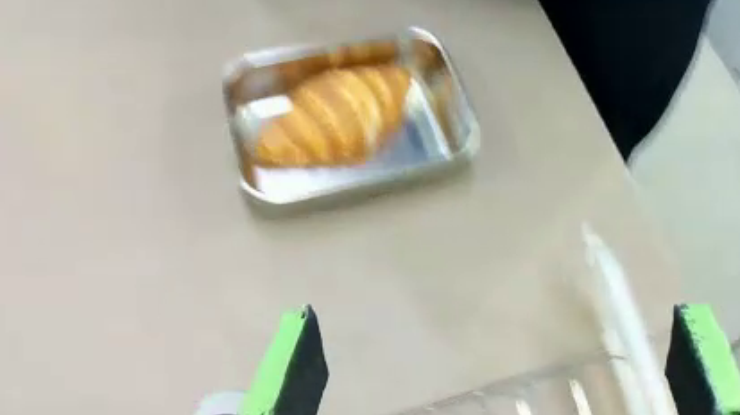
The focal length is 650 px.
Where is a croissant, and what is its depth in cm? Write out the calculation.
Location: (346, 111)
Edges: (265, 124), (404, 110)
Span in pixels = √((404 − 265)² + (124 − 110)²) = 140 px
Physical span ≈ 11.4 cm
Distance = focal length × physical span / span in pixels = 650 × 11.4 / 140 = 52.9 cm
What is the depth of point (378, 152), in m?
0.532
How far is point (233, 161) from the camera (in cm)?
50.3
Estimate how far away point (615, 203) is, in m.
0.548
